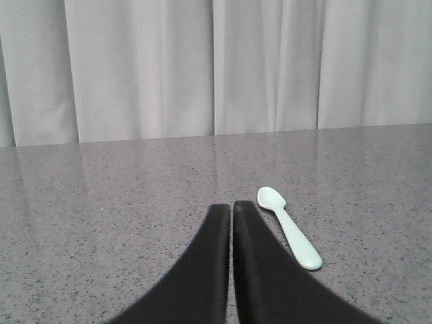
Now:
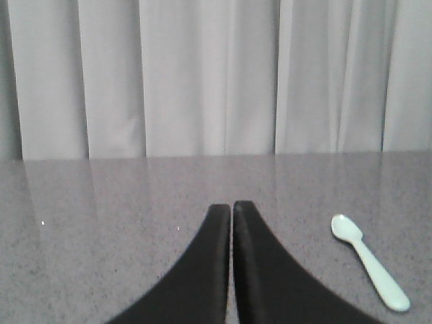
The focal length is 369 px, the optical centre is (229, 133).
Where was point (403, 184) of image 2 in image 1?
[332, 157]
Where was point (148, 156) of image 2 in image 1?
[81, 141]
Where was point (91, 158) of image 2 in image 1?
[18, 146]
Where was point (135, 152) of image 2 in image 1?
[65, 138]
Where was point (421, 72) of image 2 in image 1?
[350, 51]
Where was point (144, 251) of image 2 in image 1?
[63, 233]
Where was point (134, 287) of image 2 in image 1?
[45, 269]
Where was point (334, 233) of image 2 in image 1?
[259, 204]
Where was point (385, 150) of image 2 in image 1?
[319, 128]
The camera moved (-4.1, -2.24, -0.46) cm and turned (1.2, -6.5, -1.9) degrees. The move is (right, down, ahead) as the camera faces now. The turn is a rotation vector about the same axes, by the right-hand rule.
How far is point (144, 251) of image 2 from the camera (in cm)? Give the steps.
In image 1: (63, 233)
Lens distortion: small
With the camera's turn undone = (63, 233) rotated by (-1.2, 6.5, 1.9) degrees = (107, 232)
Disparity in x = 107 - 144 = -37 px
Pixels from centre = 107 - 229 = -122 px
Depth = (focal length · move right - pixels from centre · move ahead) / disparity = (369 · (-4.1) - (-122) · (-0.46)) / (-37) = (-1512.9 - 56.12) / (-37) = -1569.02 / (-37) = 42.4 cm
